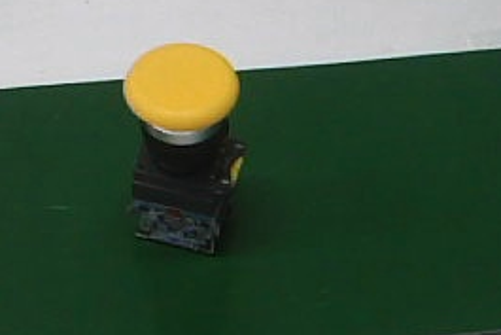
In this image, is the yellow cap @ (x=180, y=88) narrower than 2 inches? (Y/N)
Y.

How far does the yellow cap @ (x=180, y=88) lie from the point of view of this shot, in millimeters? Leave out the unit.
292

